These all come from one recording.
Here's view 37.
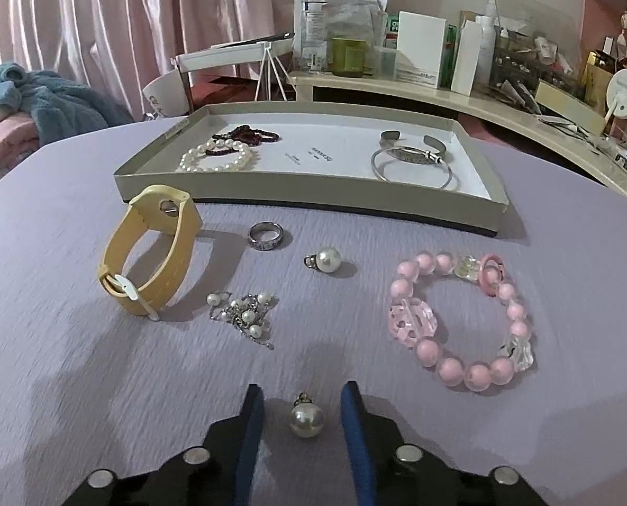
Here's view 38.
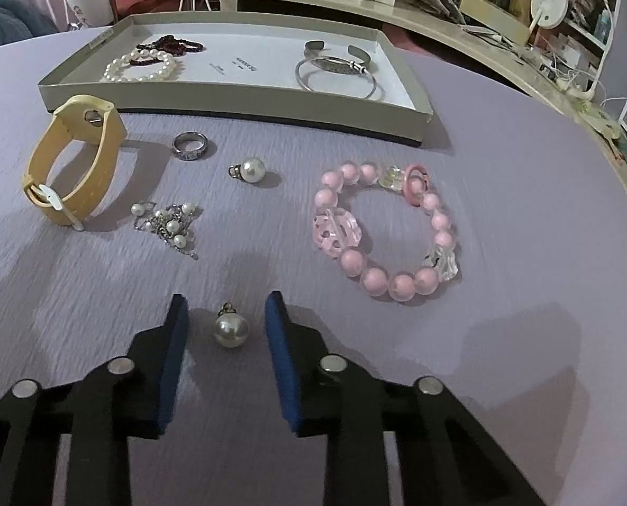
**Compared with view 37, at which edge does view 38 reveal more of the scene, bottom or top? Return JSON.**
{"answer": "bottom"}

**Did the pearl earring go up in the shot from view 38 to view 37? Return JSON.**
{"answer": "no"}

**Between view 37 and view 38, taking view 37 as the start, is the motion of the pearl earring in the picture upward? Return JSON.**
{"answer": "yes"}

